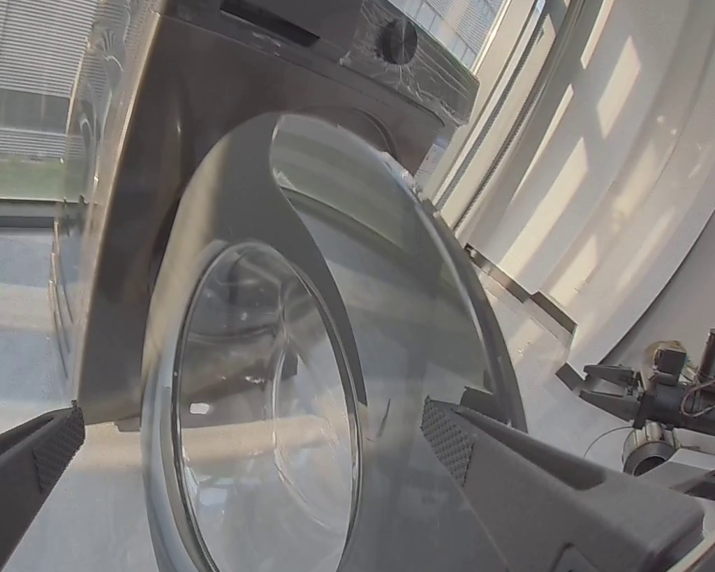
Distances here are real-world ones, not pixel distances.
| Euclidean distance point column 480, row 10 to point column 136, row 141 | 221 cm |
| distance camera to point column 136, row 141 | 28 cm |
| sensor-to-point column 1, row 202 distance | 70 cm |
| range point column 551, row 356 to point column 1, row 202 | 278 cm |
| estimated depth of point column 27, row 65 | 54 cm |
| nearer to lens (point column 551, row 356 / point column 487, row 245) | Point column 551, row 356 |
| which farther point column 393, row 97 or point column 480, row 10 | Point column 480, row 10 |
